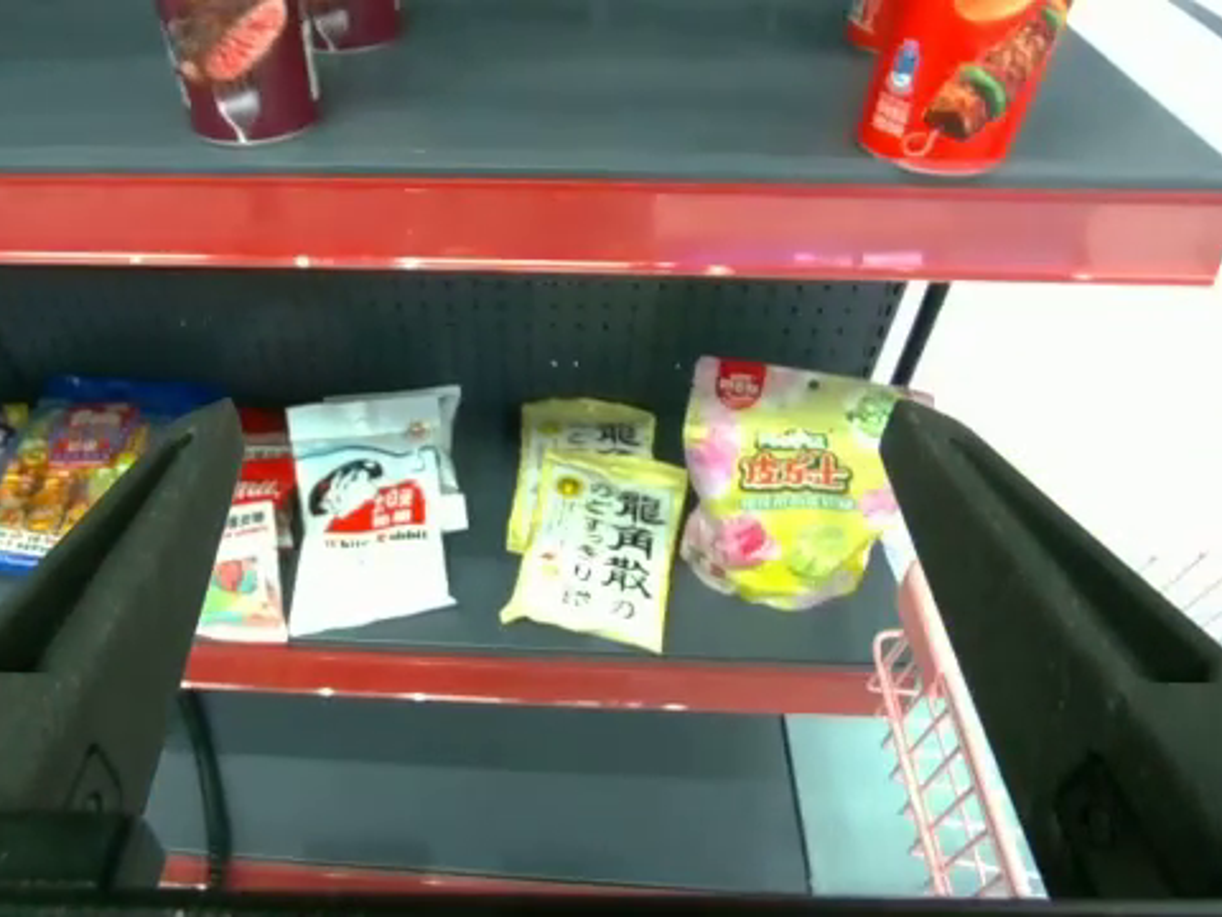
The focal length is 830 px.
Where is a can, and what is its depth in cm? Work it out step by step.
Location: (963, 59)
Edge pixels: (883, 49), (1032, 99)
Size in pixels = √((1032 - 883)² + (99 - 49)²) = 157 px
Physical size ≈ 6.5 cm
Distance = focal length · physical size / size in pixels = 830 · 6.5 / 157 = 34.4 cm
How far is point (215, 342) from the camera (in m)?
0.830
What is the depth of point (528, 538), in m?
0.734
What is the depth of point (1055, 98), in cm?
41.8
